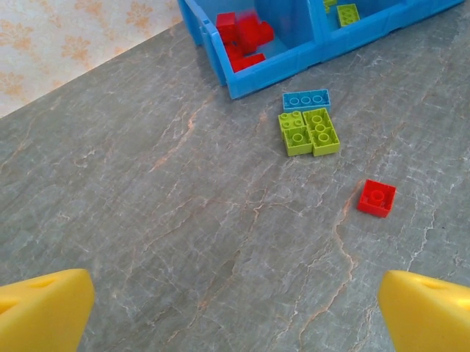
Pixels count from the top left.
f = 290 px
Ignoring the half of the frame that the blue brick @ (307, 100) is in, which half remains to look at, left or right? left
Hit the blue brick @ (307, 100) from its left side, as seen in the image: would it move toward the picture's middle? no
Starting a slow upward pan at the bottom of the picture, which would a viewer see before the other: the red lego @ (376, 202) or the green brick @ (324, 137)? the red lego
